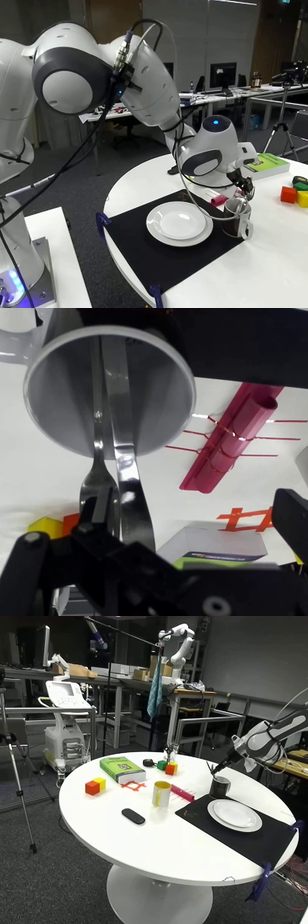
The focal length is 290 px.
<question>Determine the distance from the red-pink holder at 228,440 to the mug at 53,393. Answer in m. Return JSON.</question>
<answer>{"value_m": 0.209}</answer>
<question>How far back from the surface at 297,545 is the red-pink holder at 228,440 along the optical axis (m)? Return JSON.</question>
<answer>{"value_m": 0.179}</answer>
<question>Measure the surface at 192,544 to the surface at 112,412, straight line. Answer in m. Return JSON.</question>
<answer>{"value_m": 0.410}</answer>
